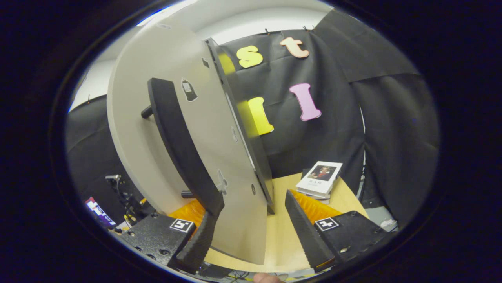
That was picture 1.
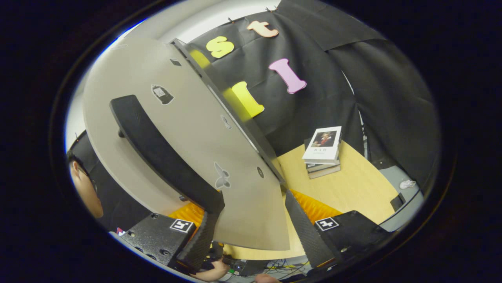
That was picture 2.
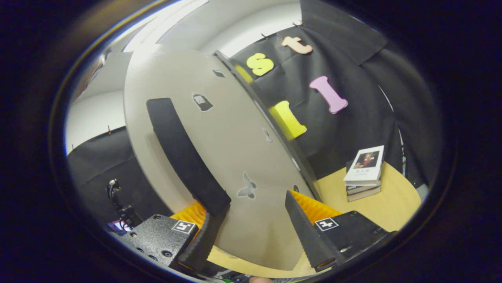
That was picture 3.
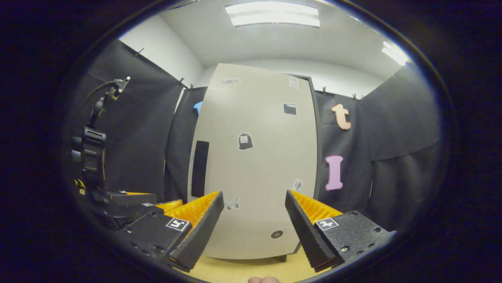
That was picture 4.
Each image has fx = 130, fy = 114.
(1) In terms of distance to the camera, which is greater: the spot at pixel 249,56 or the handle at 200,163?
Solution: the spot at pixel 249,56
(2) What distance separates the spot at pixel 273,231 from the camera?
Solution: approx. 0.248 meters
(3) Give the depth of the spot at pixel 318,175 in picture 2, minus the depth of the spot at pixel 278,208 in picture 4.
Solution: 0.139 meters
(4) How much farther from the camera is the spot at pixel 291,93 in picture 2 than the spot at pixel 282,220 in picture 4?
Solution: 0.417 meters
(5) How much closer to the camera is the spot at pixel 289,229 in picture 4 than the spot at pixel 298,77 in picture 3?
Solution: 0.423 meters
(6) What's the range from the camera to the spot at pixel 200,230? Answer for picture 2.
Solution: approx. 0.066 meters
